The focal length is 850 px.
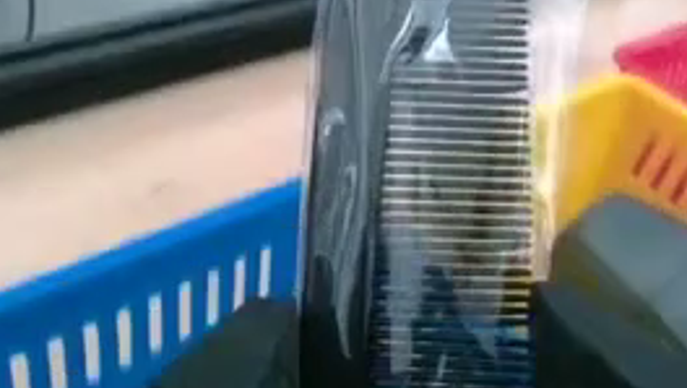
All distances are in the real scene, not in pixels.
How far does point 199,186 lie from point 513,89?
16.9 cm

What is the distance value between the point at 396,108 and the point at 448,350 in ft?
0.102

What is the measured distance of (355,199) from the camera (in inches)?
4.18

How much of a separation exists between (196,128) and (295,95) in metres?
0.045

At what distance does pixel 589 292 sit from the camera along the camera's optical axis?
21.7cm

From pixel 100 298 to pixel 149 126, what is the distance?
0.132 meters

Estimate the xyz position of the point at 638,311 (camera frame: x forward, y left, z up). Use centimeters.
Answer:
(20.7, -7.2, -2.8)

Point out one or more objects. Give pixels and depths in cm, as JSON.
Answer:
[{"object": "blue basket", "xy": [55, 371], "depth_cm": 16.4}, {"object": "wrapped comb", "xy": [428, 183], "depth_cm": 10.7}]

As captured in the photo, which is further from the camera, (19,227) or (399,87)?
(19,227)

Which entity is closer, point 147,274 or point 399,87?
point 399,87

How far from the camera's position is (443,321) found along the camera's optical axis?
0.105 meters

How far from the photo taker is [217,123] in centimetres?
29.2

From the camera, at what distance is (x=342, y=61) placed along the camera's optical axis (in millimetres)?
110

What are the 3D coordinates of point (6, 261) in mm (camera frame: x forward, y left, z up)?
(227, 91, -18)

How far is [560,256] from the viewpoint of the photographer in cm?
22.6

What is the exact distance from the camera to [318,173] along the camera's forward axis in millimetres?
107

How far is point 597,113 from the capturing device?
250 millimetres

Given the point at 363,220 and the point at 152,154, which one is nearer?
the point at 363,220
